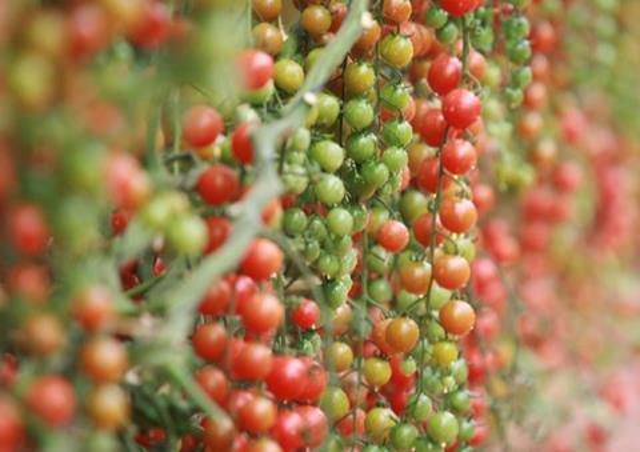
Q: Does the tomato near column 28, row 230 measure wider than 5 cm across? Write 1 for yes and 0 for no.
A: 0
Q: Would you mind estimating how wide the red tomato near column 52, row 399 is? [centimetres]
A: 2.6 cm.
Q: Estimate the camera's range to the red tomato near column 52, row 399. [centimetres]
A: 77.1 cm.
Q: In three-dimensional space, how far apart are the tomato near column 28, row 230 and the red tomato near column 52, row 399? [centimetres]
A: 8.2 cm.
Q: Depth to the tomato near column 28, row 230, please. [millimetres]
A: 771 mm.
